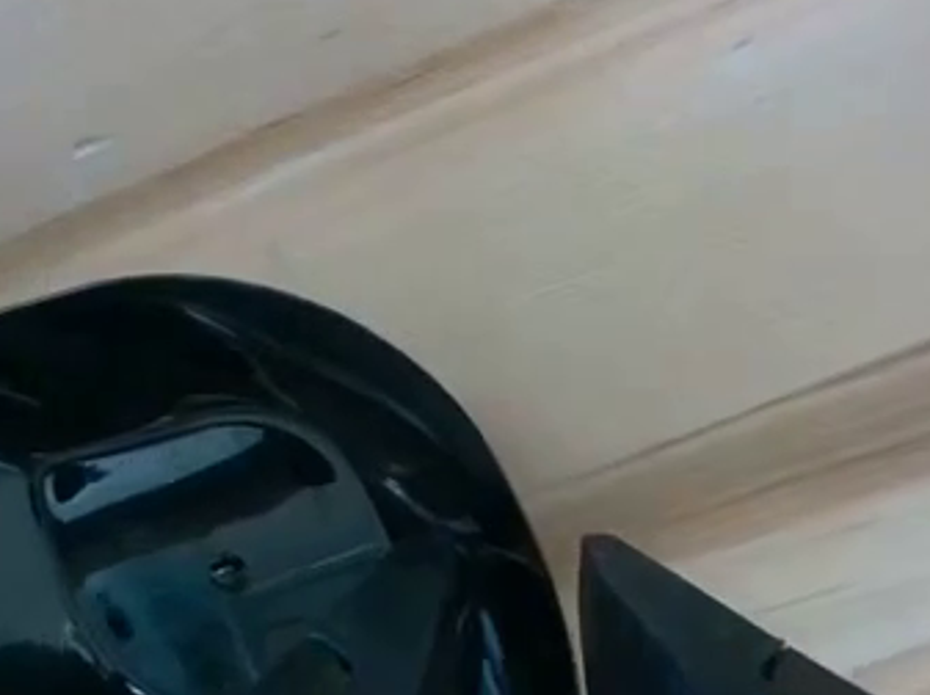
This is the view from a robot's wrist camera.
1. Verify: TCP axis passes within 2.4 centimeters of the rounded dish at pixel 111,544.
no
